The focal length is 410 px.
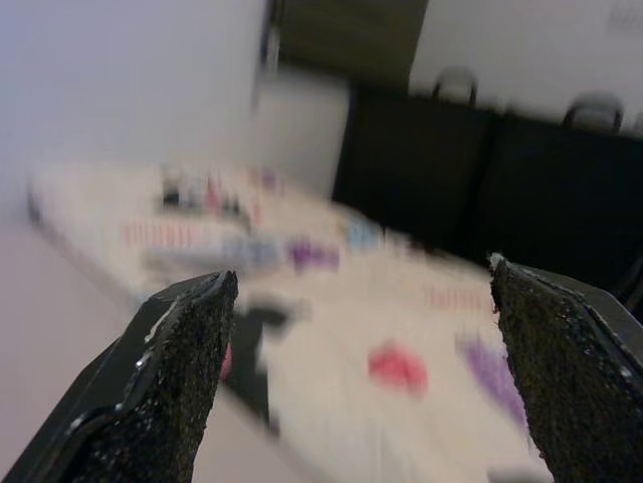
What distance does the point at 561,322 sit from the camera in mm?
75

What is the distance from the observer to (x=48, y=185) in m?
0.784

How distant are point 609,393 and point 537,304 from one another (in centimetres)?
2.3

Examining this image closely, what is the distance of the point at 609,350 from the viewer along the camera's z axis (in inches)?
2.49

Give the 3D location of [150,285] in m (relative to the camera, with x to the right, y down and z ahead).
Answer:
(-0.238, 0.062, 0.560)

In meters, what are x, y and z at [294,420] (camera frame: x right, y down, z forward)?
(-0.029, 0.178, 0.406)

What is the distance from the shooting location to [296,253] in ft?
2.467

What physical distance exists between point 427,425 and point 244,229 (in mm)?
502

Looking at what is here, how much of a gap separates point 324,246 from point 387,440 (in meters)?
0.456

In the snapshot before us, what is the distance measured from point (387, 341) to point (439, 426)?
13.4cm

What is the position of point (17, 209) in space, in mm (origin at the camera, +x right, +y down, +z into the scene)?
(-550, -54, 734)

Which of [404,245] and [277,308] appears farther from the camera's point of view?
[404,245]

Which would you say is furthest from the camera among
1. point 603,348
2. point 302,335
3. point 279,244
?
point 279,244

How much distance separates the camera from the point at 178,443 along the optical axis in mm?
71

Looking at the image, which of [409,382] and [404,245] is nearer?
[409,382]

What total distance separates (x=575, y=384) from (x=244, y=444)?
0.382 metres

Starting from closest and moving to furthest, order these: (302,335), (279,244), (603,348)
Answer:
1. (603,348)
2. (302,335)
3. (279,244)

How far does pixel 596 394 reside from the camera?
0.065 m

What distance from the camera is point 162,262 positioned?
2.022 feet

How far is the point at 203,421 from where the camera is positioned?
0.285 feet

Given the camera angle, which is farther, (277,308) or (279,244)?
(279,244)

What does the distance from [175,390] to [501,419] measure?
1.554 ft

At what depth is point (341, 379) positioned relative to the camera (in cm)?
45.7
